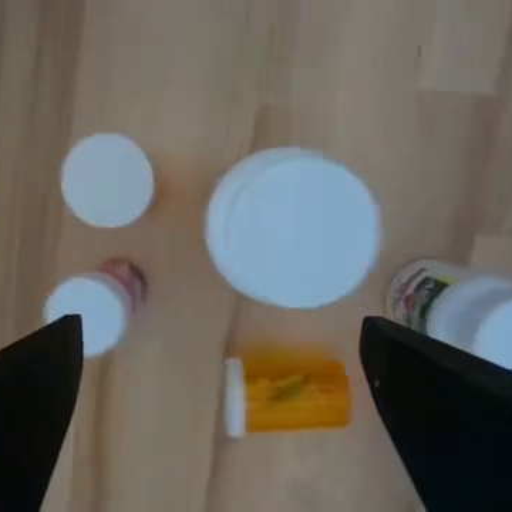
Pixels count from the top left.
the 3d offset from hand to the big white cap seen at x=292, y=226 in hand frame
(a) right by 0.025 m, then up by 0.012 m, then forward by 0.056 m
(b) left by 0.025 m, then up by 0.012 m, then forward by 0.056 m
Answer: (a) right by 0.025 m, then up by 0.012 m, then forward by 0.056 m
